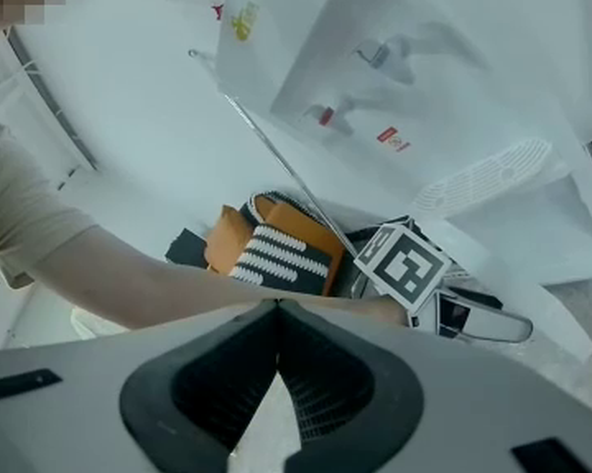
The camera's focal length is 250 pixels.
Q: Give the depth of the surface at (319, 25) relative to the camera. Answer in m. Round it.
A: Around 0.19 m
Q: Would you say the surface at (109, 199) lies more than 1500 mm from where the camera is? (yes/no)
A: Yes
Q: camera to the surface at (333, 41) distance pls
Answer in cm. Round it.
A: Around 20 cm
